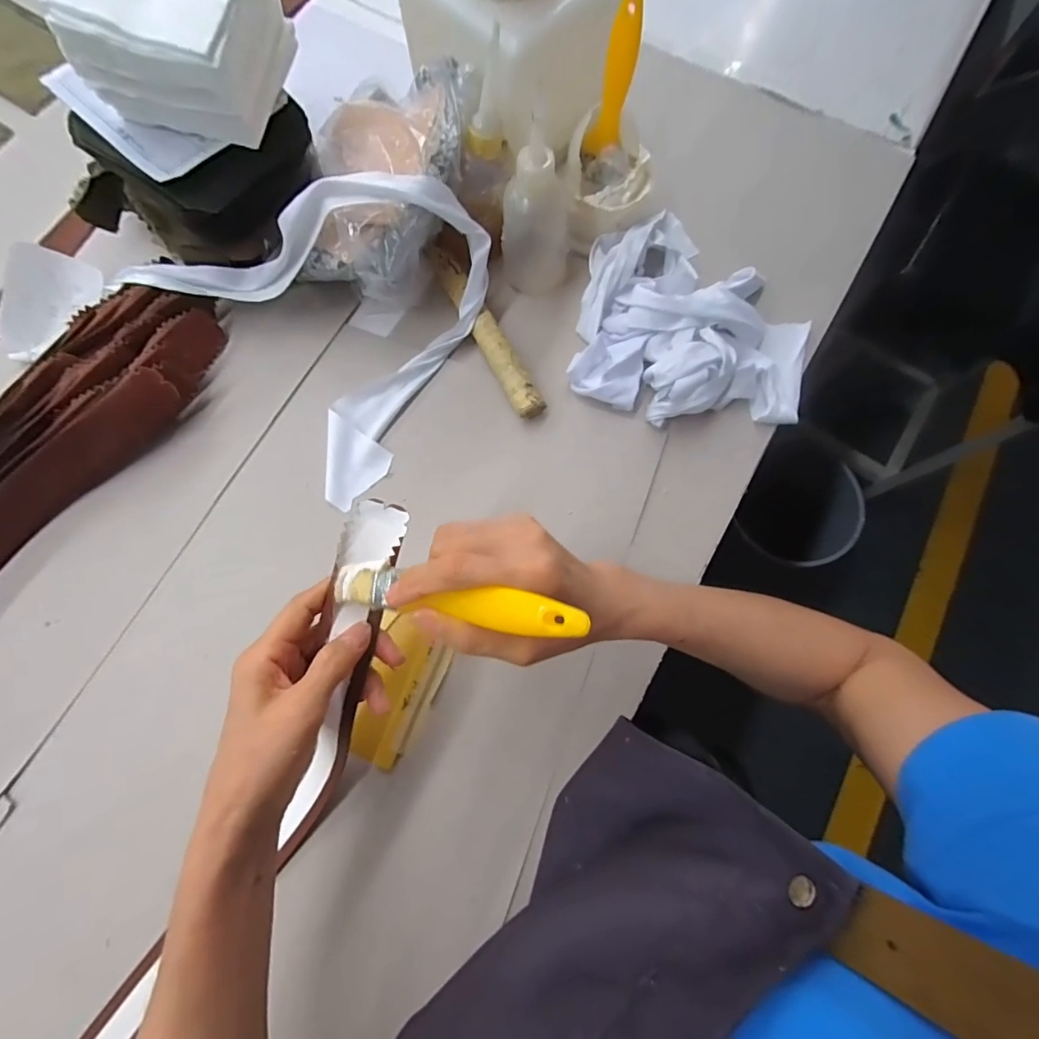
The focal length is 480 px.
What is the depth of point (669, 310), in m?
0.438
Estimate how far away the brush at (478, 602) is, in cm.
24.8
